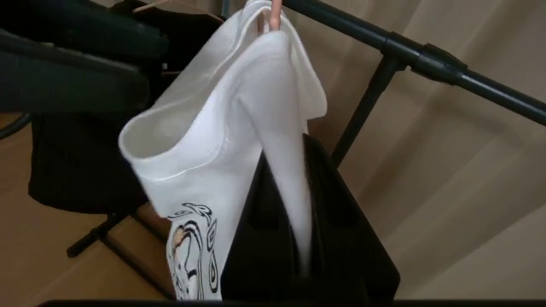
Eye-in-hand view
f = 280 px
I'd like the distance from the camera to pixel x=386, y=124. [cm]
59.2
distance camera pixel x=409, y=217
[cm]
70.6
Which object lies further away from the lens, pixel x=28, y=217 or pixel x=498, y=214?
pixel x=28, y=217
what is distance between pixel x=409, y=217 and pixel x=149, y=278
[cm]
97.2
quick check: pixel x=149, y=278 or pixel x=473, y=128 closer to cam?
pixel x=473, y=128
Tell me the distance from the camera to pixel x=149, y=242. [cm]
116.7
Estimate, in the real 3D scene, the distance from pixel x=498, y=214 to pixel x=473, y=128. [cm]
22.2
